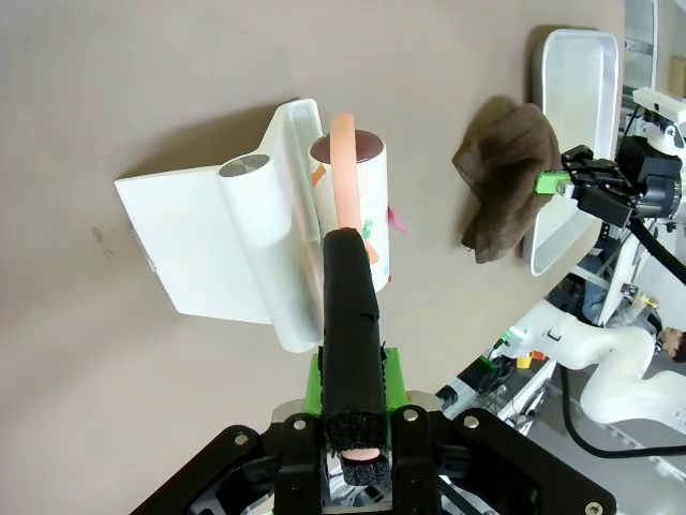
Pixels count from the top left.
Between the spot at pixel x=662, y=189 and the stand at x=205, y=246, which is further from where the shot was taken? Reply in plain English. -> The spot at pixel x=662, y=189 is the farther one.
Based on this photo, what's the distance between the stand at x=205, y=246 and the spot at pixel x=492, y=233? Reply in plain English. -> About 302 millimeters, straight-line.
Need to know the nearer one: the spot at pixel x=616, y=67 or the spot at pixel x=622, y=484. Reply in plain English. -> The spot at pixel x=616, y=67 is nearer the lens.
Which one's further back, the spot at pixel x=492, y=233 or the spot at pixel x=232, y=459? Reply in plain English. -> Looks like the spot at pixel x=492, y=233.
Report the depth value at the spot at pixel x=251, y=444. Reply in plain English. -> Roughly 97 millimeters.
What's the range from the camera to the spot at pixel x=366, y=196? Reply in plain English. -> I'd say 193 millimeters.
